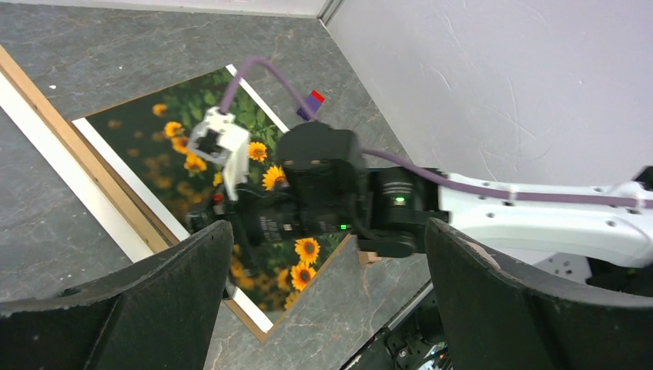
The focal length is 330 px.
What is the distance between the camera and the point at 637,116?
560 millimetres

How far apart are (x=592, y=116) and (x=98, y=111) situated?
0.82 m

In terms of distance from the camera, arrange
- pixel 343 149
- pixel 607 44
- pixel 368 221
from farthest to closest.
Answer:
pixel 607 44 → pixel 368 221 → pixel 343 149

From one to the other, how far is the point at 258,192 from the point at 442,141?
59.0cm

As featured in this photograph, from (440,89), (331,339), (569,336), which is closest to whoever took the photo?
(569,336)

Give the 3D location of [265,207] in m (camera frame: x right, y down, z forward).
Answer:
(-0.066, 0.021, 0.329)

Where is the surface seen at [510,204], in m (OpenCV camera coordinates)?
(0.158, 0.016, 0.294)

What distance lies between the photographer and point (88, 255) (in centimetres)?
39.5

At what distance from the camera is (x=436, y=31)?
74.4cm

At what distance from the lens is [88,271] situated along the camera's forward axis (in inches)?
15.31

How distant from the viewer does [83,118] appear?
1.502 feet

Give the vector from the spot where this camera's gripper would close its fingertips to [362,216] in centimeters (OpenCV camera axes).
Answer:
(3.0, 0.9, 15.5)

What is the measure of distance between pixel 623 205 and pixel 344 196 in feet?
0.77

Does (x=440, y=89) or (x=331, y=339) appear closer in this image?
(x=331, y=339)

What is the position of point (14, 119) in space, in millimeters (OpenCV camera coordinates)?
(-398, -83, 414)

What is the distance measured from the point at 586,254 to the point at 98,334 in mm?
360

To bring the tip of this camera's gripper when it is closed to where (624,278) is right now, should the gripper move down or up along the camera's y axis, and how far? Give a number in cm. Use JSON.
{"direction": "down", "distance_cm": 6.8}

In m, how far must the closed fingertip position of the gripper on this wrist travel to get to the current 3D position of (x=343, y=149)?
0.12

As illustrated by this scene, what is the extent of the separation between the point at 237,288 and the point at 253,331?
0.06 metres

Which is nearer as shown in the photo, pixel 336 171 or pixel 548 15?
pixel 336 171

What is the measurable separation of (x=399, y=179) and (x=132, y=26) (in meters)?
0.55

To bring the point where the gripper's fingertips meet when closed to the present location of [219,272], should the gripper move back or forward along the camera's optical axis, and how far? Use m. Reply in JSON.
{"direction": "back", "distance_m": 0.019}

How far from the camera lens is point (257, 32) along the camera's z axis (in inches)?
28.98

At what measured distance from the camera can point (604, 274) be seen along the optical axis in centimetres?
33.3

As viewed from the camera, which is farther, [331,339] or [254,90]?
[254,90]

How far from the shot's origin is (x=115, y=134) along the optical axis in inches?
18.54

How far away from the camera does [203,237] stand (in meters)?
0.12
